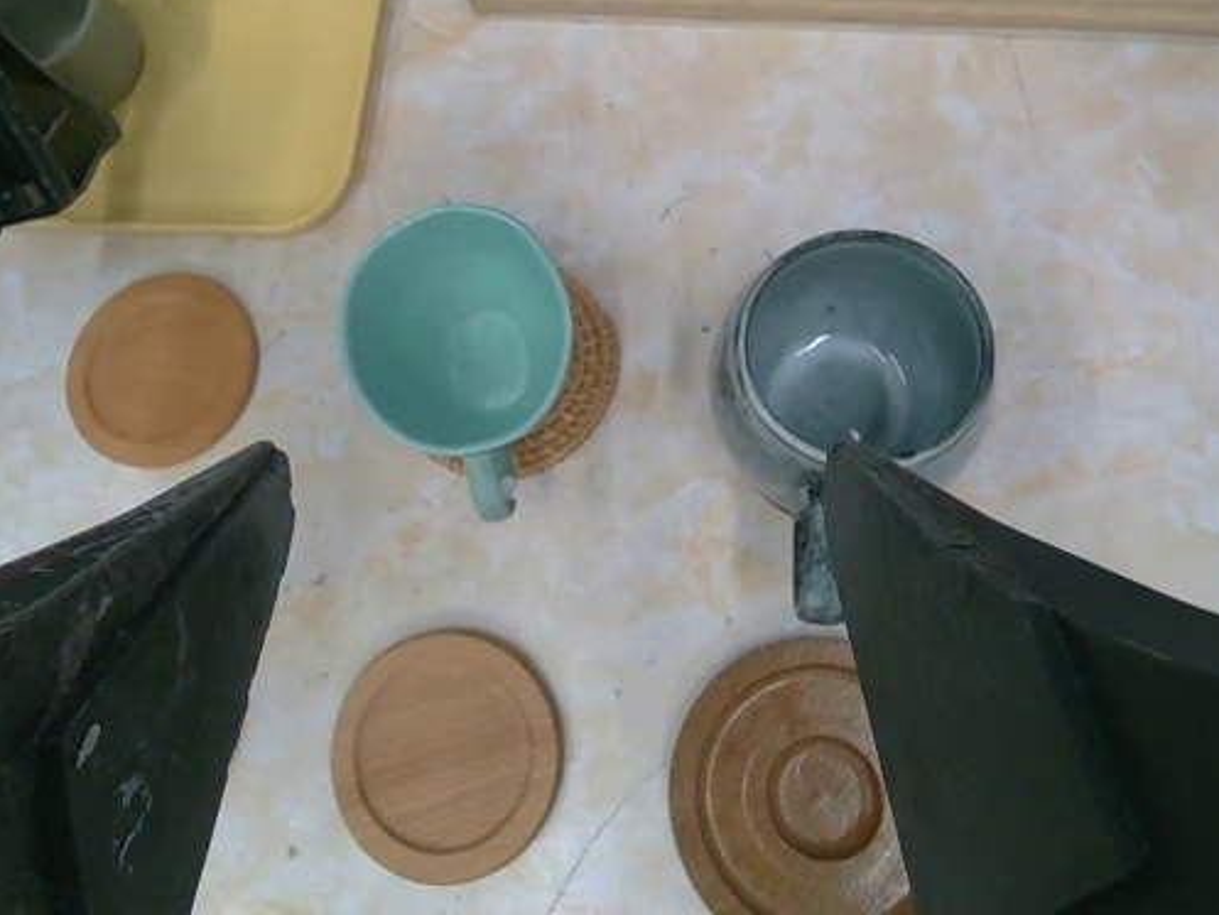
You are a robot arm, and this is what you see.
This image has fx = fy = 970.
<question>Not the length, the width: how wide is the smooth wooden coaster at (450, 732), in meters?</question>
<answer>0.089 m</answer>
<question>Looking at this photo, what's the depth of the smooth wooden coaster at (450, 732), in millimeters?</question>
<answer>365 mm</answer>
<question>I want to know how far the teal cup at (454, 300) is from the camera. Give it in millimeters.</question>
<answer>397 mm</answer>
